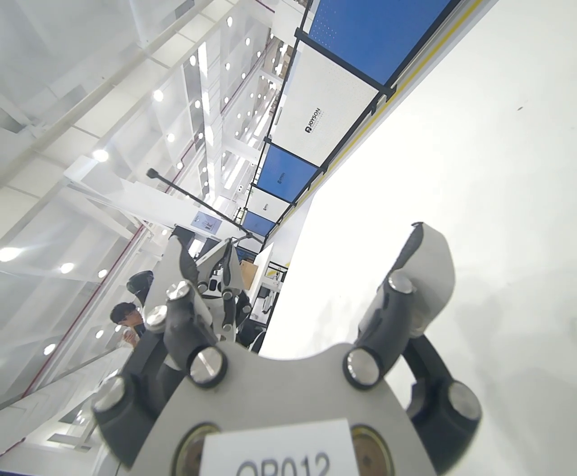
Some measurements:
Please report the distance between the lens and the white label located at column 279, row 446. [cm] Estimated at 4 centimetres.
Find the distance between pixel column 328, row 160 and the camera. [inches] I'd estimate 121 inches.
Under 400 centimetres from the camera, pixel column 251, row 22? No
